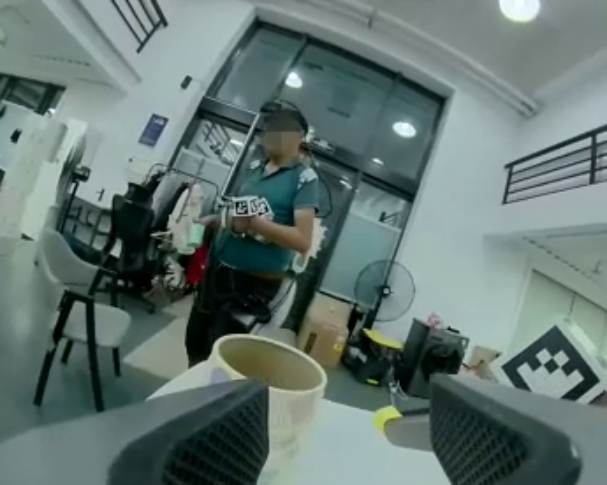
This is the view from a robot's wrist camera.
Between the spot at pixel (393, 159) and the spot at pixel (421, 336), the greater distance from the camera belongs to the spot at pixel (393, 159).
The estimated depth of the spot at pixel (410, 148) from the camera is 12.6ft.
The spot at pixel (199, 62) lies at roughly 11.4ft from the camera.
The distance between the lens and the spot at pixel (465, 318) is 11.0ft.
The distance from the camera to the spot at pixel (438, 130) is 12.0ft.
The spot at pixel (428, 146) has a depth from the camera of 12.6ft.
